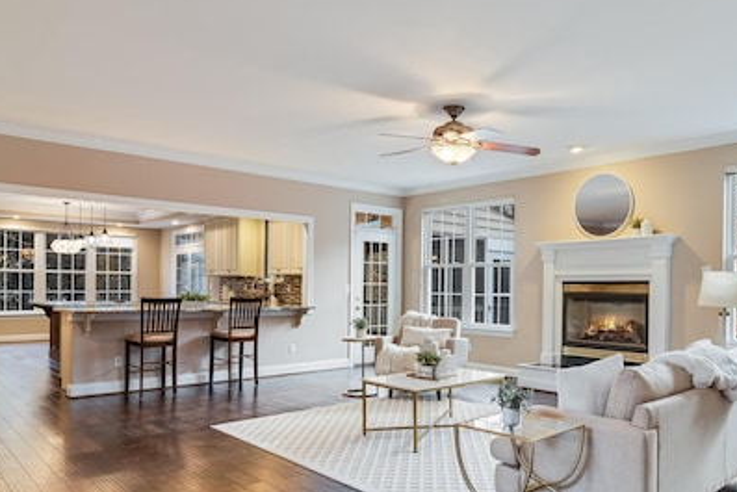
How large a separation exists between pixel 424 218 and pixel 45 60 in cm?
548

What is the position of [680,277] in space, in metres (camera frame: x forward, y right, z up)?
(5.63, 3.33, -0.33)

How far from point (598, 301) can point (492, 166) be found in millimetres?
2163

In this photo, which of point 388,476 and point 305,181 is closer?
point 388,476

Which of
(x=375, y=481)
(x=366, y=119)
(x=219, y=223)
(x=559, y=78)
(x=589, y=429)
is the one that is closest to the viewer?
(x=589, y=429)

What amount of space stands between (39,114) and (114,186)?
45.1 inches

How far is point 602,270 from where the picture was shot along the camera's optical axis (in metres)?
6.22

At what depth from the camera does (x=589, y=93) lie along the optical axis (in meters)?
4.47

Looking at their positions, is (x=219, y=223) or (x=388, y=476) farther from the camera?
(x=219, y=223)

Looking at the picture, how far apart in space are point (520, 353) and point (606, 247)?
6.13 feet

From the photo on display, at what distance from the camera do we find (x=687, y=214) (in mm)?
5647

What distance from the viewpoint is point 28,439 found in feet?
15.5

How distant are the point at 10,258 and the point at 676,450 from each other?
13.1 meters

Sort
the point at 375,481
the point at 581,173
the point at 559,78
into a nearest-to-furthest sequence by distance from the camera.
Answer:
the point at 375,481 → the point at 559,78 → the point at 581,173

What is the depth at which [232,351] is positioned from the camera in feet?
25.1

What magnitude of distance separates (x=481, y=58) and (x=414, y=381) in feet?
8.15

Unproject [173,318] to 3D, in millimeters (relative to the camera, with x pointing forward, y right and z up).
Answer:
(6699, -2188, -852)

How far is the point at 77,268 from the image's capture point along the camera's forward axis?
1281cm

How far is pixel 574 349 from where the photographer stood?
21.4 feet

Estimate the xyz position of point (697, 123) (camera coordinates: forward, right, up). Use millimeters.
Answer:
(5121, 3133, 1166)

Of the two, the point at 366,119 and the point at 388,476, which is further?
the point at 366,119

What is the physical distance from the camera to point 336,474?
3634 mm

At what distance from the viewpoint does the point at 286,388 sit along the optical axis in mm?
6685
